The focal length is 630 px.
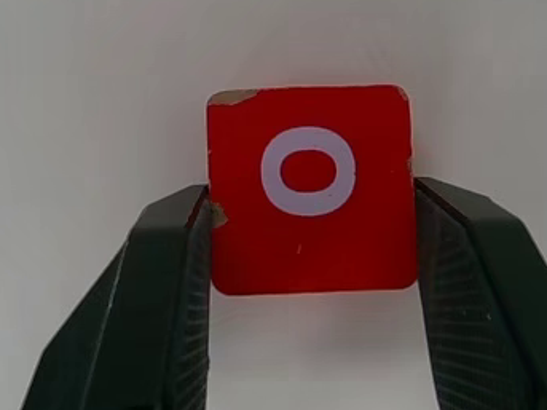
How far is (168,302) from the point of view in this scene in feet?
0.224

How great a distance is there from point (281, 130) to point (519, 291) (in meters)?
0.043

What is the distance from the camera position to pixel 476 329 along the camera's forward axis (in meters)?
0.071

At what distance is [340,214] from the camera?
0.094 meters

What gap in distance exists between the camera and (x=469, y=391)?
7.5 cm

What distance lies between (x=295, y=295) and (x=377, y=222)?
23mm

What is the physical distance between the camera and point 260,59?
108mm

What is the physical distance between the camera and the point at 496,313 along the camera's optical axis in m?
0.066

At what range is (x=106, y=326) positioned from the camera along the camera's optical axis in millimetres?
67

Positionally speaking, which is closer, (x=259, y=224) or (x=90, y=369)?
(x=90, y=369)

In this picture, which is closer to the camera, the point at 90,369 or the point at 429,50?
the point at 90,369

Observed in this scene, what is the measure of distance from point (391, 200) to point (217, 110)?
30mm

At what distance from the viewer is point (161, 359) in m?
0.063

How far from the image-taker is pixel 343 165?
9.4 cm

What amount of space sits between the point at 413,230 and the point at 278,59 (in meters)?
0.037

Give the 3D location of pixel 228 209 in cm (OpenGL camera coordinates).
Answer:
(-0.7, -0.1, -9.6)

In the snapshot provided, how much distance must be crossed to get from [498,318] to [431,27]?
0.057 metres

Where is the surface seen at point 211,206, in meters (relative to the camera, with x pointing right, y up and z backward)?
(-0.009, 0.000, -0.096)

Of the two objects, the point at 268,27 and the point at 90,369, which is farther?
the point at 268,27

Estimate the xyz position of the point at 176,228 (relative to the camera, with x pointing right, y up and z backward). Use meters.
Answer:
(-0.012, -0.003, -0.079)
